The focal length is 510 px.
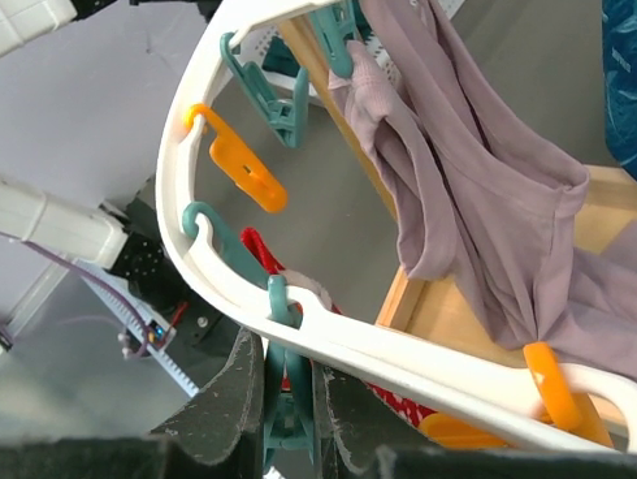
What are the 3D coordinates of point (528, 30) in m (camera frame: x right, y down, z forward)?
(0.279, -0.277, 0.693)

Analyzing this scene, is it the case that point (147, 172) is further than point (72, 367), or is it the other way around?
point (147, 172)

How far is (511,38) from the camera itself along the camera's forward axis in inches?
27.55

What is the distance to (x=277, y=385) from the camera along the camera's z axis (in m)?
0.12

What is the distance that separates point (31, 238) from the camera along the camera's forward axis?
537 mm

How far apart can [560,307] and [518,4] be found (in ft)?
1.57

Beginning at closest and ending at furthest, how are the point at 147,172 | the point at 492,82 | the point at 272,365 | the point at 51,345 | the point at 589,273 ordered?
1. the point at 272,365
2. the point at 589,273
3. the point at 492,82
4. the point at 51,345
5. the point at 147,172

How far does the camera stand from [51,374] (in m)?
0.77

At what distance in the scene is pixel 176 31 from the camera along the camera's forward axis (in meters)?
0.89

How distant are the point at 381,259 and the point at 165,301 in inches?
11.80

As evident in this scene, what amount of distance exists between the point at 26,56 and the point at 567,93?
75.0 centimetres

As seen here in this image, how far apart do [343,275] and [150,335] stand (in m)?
0.30

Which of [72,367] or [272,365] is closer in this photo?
[272,365]

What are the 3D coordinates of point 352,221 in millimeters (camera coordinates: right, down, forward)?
(44, -22, 667)

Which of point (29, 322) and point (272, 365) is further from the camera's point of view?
point (29, 322)

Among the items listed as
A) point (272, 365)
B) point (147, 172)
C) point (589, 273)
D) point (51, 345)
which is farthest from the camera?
point (147, 172)

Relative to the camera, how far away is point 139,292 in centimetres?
65.6

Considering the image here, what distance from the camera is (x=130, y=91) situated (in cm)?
87.7

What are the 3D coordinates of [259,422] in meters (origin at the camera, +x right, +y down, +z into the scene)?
(-0.011, 0.033, 0.089)

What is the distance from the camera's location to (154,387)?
0.67 meters

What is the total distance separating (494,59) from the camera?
0.69m

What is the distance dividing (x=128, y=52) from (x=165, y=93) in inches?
3.65

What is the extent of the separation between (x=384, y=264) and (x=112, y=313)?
0.43m
